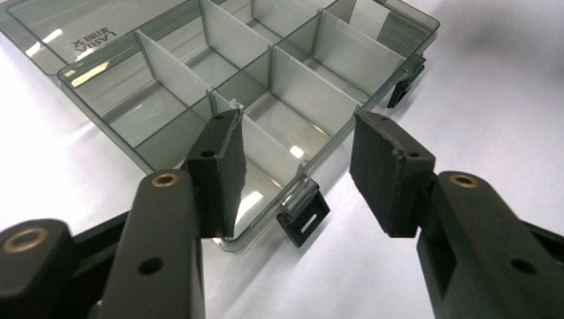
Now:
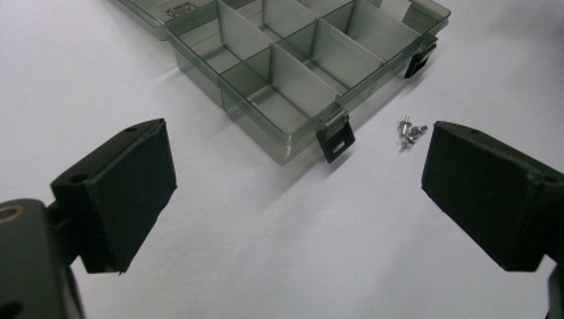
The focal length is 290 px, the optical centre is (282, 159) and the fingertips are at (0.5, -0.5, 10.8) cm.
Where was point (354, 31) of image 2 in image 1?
[322, 49]
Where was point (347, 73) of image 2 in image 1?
[317, 112]
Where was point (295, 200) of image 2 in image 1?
[256, 301]
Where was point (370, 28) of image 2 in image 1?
[341, 47]
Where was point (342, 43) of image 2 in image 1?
[305, 75]
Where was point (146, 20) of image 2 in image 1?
[39, 65]
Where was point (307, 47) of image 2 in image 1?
[263, 79]
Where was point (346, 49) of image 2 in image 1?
[311, 82]
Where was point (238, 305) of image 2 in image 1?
out of view
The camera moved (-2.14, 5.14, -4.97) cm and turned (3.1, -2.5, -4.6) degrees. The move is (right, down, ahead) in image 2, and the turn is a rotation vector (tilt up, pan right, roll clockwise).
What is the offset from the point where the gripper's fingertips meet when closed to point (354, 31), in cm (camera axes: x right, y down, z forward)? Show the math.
Same point in image 1: (322, 49)
Lens distortion: small
With the camera's turn undone = (322, 49) rotated by (-3.1, 2.5, 4.6) degrees = (342, 70)
Parallax in y = 70 - 31 = 39 px
Pixels from centre = 70 - 159 = -89 px
Depth = (focal length × move down - pixels from centre × move ahead) / parallax = (290 × 5.14 - (-89) × (-4.97)) / 39 = (1490.6 - 442.33) / 39 = 1048.27 / 39 = 26.9 cm
Right of the camera ≈ 6.8 cm
Down from the camera ≈ -12.0 cm
Offset = (right, down, depth) - fingertips = (6.8, -12.0, 26.9) - (0.5, -0.5, 10.8) = (6.3, -11.5, 16.1) cm
Between the fingers? no
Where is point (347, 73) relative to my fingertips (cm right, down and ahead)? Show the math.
Same point in image 1: (317, 112)
Lens distortion: small
With the camera's turn undone = (317, 112) rotated by (-3.1, 2.5, 4.6) degrees = (333, 131)
Parallax in y = 131 - 73 = 58 px
Pixels from centre = 131 - 159 = -28 px
Depth = (focal length × move down - pixels from centre × move ahead) / parallax = (290 × 5.14 - (-28) × (-4.97)) / 58 = (1490.6 - 139.16) / 58 = 1351.44 / 58 = 23.3 cm
Right of the camera = (x - centre x) × depth / focal length = (347 - 282) × 23.3 / 290 = 5.2 cm
Down from the camera = (y - centre y) × depth / focal length = (73 - 159) × 23.3 / 290 = -6.9 cm
Offset = (right, down, depth) - fingertips = (5.2, -6.9, 23.3) - (0.5, -0.5, 10.8) = (4.7, -6.4, 12.5) cm
Between the fingers? no
